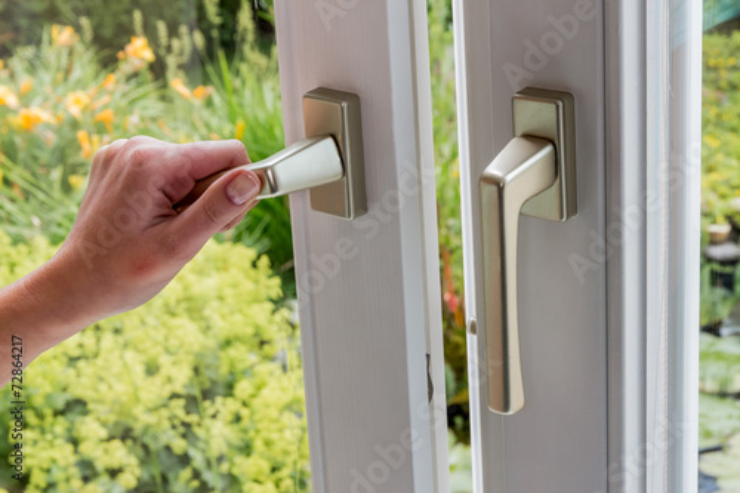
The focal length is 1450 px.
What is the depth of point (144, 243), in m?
0.795
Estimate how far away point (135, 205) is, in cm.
79.2
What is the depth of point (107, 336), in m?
0.883
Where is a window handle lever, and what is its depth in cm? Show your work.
Pixel: (502, 206)
Edge pixels: (490, 407), (543, 91)
Size in pixels = sqrt((543 - 490)^2 + (407 - 91)^2) = 320 px
Actual size ≈ 15.8 cm
Depth = focal length * actual size / size in pixels = 1450 * 15.8 / 320 = 71.6 cm
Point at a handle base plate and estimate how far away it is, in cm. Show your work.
Pixel: (563, 135)
Edge pixels: (542, 89), (561, 219)
Size in pixels = sqrt((561 - 542)^2 + (219 - 89)^2) = 131 px
Actual size ≈ 6.5 cm
Depth = focal length * actual size / size in pixels = 1450 * 6.5 / 131 = 71.9 cm
